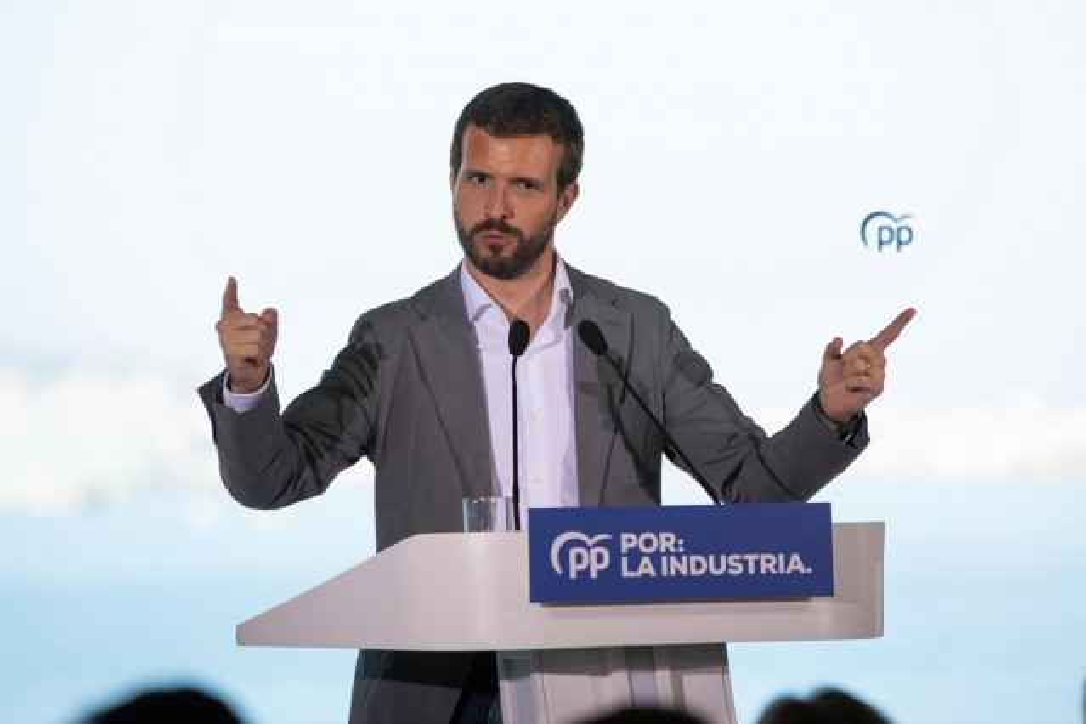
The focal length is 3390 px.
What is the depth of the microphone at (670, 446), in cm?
602.3
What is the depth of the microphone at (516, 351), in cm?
589.1
